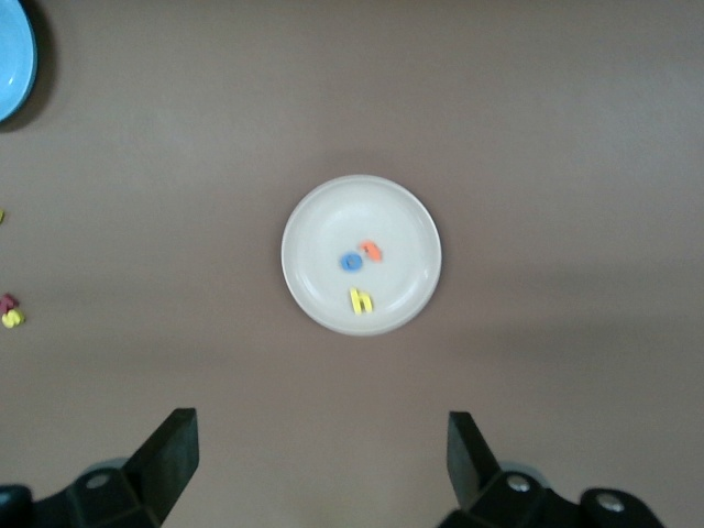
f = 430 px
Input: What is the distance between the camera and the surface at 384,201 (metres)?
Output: 0.530
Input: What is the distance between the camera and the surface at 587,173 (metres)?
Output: 0.515
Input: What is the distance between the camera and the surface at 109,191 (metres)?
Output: 0.558
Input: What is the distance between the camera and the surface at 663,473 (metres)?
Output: 0.574
